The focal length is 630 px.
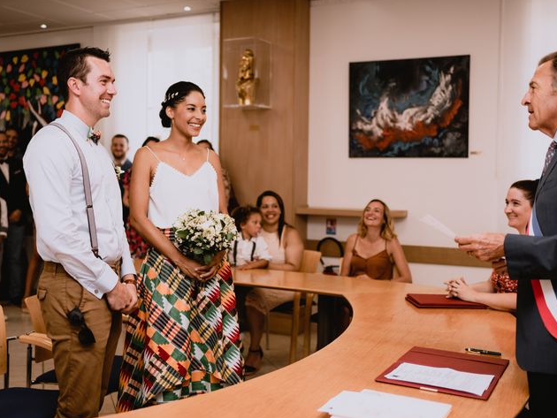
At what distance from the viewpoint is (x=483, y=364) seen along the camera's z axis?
2.24 m

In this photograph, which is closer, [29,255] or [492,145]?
[492,145]

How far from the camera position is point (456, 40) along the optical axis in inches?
243

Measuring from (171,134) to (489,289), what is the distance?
1.92m

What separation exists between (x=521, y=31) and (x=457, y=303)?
3.53 m

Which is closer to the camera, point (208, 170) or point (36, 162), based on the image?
point (36, 162)

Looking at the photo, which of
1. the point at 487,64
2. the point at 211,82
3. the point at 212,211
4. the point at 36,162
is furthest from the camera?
the point at 211,82

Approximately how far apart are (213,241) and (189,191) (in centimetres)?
32

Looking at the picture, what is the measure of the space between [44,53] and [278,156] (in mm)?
3799

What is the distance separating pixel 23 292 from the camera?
7811mm

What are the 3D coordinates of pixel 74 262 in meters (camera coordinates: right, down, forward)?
(-0.74, 0.20, 2.27)

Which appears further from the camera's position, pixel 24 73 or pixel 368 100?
pixel 24 73

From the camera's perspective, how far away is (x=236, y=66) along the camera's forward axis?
676 centimetres

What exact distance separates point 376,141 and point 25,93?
4.90m

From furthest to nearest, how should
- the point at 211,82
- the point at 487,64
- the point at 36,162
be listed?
the point at 211,82, the point at 487,64, the point at 36,162

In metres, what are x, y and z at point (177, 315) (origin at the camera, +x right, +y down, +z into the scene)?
(-0.46, 0.49, 2.86)

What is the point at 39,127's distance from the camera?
27.4 feet

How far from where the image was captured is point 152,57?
773cm

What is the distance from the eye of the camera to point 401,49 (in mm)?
6409

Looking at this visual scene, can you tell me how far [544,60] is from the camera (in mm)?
1957

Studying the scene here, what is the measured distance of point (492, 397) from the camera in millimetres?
1927

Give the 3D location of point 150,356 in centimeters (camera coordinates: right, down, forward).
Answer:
(-57, 66, 280)

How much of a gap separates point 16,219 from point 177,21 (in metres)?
3.12
